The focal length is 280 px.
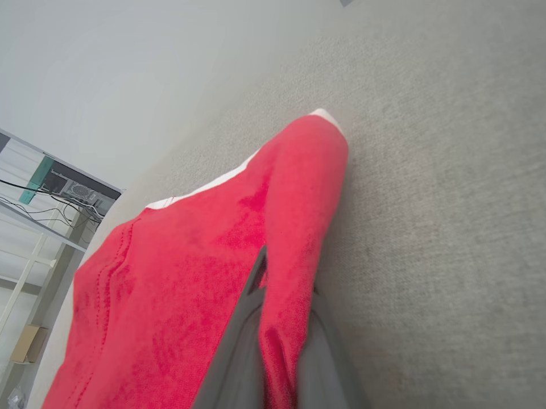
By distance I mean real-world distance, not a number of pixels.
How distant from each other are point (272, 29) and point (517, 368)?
24.71 inches

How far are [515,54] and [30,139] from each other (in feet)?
3.609

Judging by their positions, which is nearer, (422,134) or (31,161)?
(422,134)

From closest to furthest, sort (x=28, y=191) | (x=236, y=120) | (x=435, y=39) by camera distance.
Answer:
(x=435, y=39) < (x=236, y=120) < (x=28, y=191)

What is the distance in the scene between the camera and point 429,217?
9.9 centimetres

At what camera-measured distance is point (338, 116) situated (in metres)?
0.168

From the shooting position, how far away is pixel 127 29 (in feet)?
1.928

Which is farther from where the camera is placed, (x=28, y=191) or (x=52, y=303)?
(x=52, y=303)

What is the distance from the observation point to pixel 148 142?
84.2cm

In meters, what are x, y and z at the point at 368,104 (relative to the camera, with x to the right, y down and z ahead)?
(0.051, -0.054, 0.154)

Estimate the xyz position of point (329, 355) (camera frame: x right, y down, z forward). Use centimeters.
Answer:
(1.2, 3.3, 5.7)

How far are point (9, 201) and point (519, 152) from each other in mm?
1862

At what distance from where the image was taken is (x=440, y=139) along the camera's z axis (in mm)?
111

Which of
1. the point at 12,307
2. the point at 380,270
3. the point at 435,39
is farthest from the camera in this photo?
the point at 12,307

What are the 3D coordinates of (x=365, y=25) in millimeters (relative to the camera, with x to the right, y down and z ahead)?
(65, -125, 203)

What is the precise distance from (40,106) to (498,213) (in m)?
0.991

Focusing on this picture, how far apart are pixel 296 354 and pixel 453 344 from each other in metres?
0.050

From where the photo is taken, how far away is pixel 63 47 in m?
0.625

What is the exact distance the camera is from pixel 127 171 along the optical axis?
956 mm

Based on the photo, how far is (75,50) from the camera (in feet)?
2.069

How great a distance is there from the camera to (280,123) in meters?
0.211

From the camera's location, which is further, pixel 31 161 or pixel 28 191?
pixel 31 161
